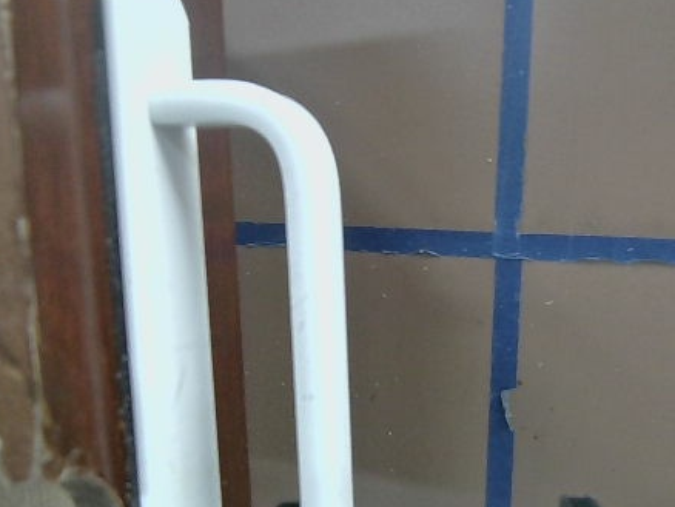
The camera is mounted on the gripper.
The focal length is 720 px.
Operator: which is deeper the surface at (x=558, y=387) or the surface at (x=85, y=236)
Robot: the surface at (x=558, y=387)
Operator: Check: the surface at (x=463, y=475) nearer than 11 cm to camera?
Robot: no
Operator: What is the true 3D distance from the surface at (x=463, y=475) to the surface at (x=85, y=236), in cm?
Robot: 20.0 cm
Operator: Can you estimate how far the surface at (x=526, y=216) is from the surface at (x=558, y=387), in cm?
Robot: 6.4 cm
Operator: What distance separates the surface at (x=390, y=147) from the camera, in cm?
Robot: 27.2 cm
